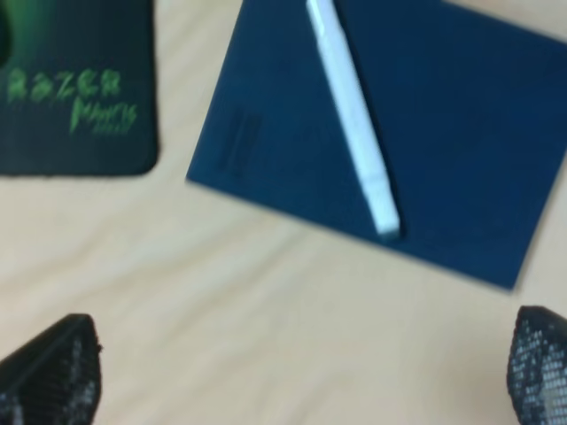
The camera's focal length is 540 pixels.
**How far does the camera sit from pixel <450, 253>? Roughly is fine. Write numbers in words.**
Thirty-four centimetres.

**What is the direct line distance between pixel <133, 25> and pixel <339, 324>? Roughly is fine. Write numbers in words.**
Twenty-four centimetres.

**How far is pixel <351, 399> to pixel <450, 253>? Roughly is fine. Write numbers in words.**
Twelve centimetres.

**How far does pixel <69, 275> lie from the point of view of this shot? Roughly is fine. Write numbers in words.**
Thirty-six centimetres.

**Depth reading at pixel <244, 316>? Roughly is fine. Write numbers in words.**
Thirty-six centimetres.

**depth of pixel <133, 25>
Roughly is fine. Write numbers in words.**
Thirty-five centimetres.

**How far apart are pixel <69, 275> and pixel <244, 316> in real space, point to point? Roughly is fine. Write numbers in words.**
Twelve centimetres.

